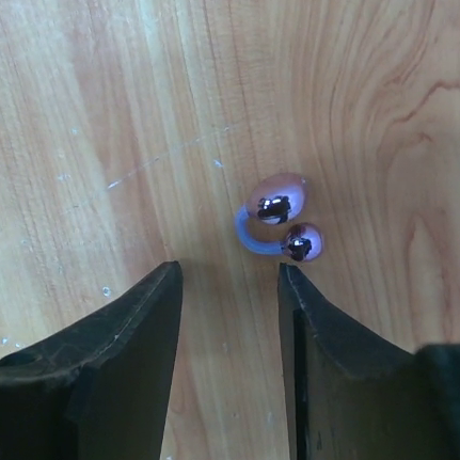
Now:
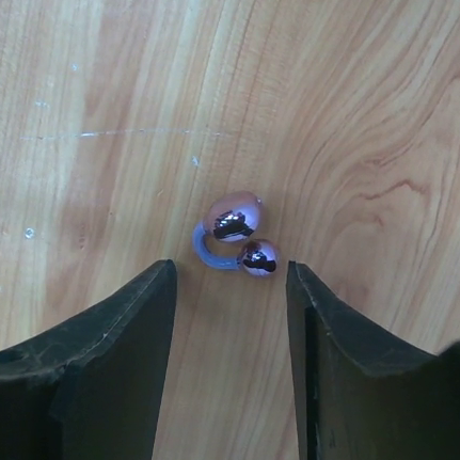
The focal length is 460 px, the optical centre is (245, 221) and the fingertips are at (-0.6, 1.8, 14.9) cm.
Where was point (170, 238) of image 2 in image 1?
[228, 245]
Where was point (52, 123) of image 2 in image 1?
[80, 188]
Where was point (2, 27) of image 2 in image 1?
[1, 127]
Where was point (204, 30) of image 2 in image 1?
[168, 38]
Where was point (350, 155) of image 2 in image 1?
[366, 86]
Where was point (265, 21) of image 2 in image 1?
[221, 0]
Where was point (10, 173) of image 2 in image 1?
[67, 248]
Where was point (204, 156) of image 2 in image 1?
[224, 155]
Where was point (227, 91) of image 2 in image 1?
[217, 84]
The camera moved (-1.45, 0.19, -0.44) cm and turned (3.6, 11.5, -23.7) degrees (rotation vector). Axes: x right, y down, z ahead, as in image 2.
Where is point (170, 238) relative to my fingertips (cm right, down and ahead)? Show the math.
Match in image 1: (228, 245)
Lens distortion: small
Corrected for the turn = (228, 245) rotated by (-3.6, -11.5, 23.7) degrees = (121, 246)
Disparity in x = 121 - 170 = -49 px
Pixels from centre = 121 - 245 = -124 px
Depth = (focal length * move right - pixels from centre * move ahead) / disparity = (460 * (-1.45) - (-124) * (-0.44)) / (-49) = (-667 - 54.56) / (-49) = -721.56 / (-49) = 14.7 cm
Right of the camera = (x - centre x) * depth / focal length = (170 - 245) * 14.7 / 460 = -2.4 cm
Down from the camera = (y - centre y) * depth / focal length = (238 - 221) * 14.7 / 460 = 0.5 cm
From the fingertips = (right, down, depth) - fingertips = (-2.4, 0.5, 14.7) - (-0.6, 1.8, 14.9) = (-1.8, -1.3, -0.2) cm
Between the fingers? maybe
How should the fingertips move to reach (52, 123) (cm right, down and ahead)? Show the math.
Match in image 1: (80, 188)
Lens distortion: small
Corrected for the turn = (80, 188) rotated by (-3.6, -11.5, 23.7) degrees = (-5, 126)
Disparity in x = -5 - 52 = -57 px
Pixels from centre = -5 - 245 = -250 px
Depth = (focal length * move right - pixels from centre * move ahead) / disparity = (460 * (-1.45) - (-250) * (-0.44)) / (-57) = (-667 - 110) / (-57) = -777 / (-57) = 13.6 cm
Right of the camera = (x - centre x) * depth / focal length = (52 - 245) * 13.6 / 460 = -5.7 cm
Down from the camera = (y - centre y) * depth / focal length = (123 - 221) * 13.6 / 460 = -2.9 cm
From the fingertips = (right, down, depth) - fingertips = (-5.7, -2.9, 13.6) - (-0.6, 1.8, 14.9) = (-5.1, -4.7, -1.3) cm
Between the fingers? no
